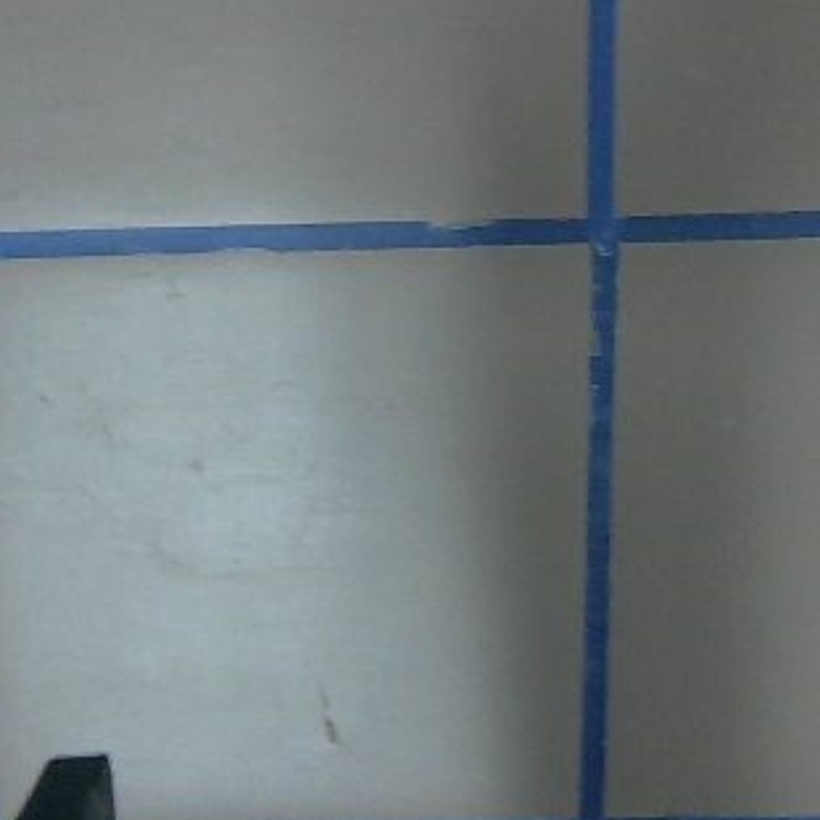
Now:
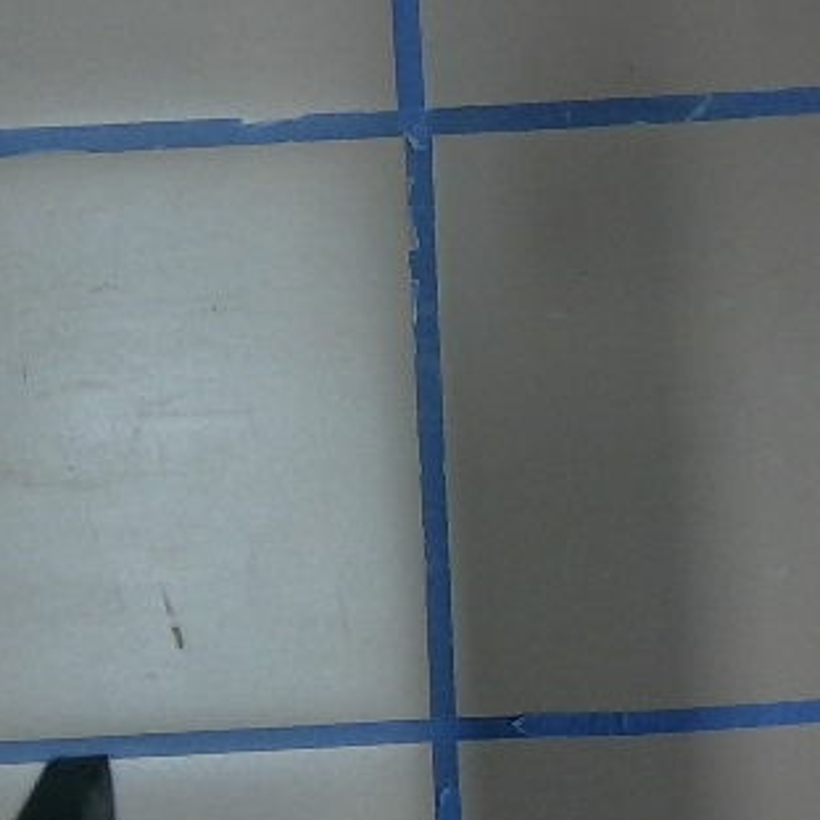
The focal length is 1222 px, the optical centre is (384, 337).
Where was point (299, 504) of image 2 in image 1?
[463, 604]
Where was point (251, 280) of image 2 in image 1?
[429, 382]
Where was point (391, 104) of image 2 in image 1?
[580, 211]
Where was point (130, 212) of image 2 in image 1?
[312, 311]
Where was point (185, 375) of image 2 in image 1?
[358, 473]
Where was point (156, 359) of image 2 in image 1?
[330, 456]
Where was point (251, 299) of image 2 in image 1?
[428, 400]
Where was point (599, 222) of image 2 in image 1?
[777, 336]
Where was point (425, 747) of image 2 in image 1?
out of view
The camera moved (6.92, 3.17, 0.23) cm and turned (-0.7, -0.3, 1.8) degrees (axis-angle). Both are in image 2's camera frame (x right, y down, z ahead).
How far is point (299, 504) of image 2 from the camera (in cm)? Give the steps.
Match in image 1: (463, 604)
Lens distortion: small
Without the rotation = (463, 604) rotated by (0.7, 0.3, -1.8) degrees = (477, 586)
Disparity in x = 477 - 299 = 178 px
Pixels from centre = 477 - 384 = 93 px
Depth = (focal length * move right - pixels from centre * move ahead) / disparity = (1222 * 6.92 - 93 * 0.23) / 178 = (8456.24 - 21.39) / 178 = 8434.85 / 178 = 47.4 cm
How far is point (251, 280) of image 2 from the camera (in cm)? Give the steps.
Match in image 1: (429, 382)
Lens distortion: small
Without the rotation = (429, 382) rotated by (0.7, 0.3, -1.8) degrees = (437, 366)
Disparity in x = 437 - 251 = 186 px
Pixels from centre = 437 - 384 = 53 px
Depth = (focal length * move right - pixels from centre * move ahead) / disparity = (1222 * 6.92 - 53 * 0.23) / 186 = (8456.24 - 12.19) / 186 = 8444.05 / 186 = 45.4 cm
